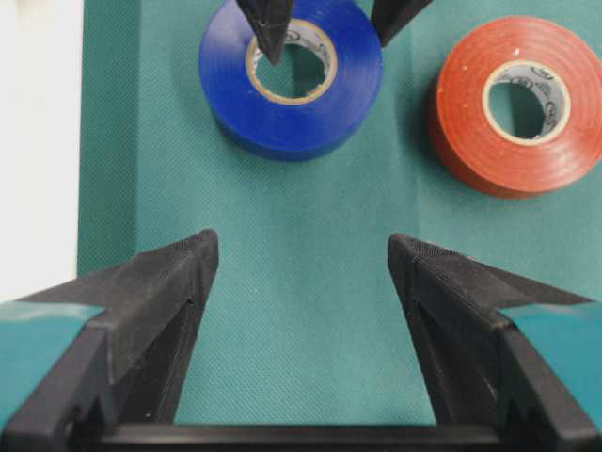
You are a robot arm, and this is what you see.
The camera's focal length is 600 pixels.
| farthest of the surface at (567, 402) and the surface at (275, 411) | the surface at (275, 411) |
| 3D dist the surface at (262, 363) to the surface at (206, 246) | 10 cm |
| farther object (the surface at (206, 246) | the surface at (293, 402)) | the surface at (293, 402) |
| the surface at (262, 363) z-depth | 24 cm |
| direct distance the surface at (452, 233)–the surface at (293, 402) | 10 cm |
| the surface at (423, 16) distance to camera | 27 cm |
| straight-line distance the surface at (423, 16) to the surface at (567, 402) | 23 cm |
